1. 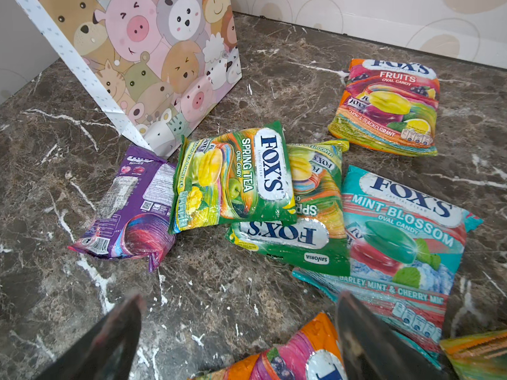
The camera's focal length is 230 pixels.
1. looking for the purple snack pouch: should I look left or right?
Left.
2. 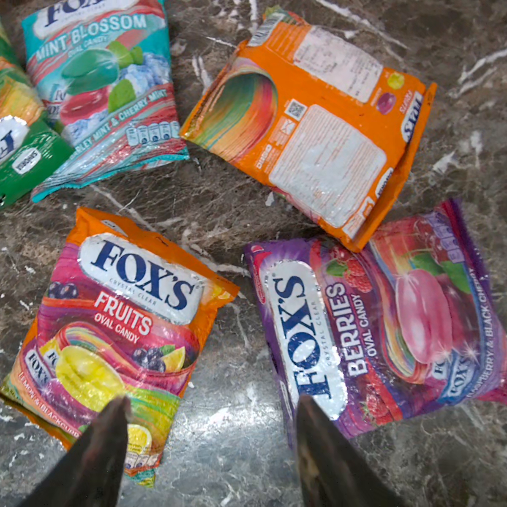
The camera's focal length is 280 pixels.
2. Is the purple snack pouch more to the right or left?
Right.
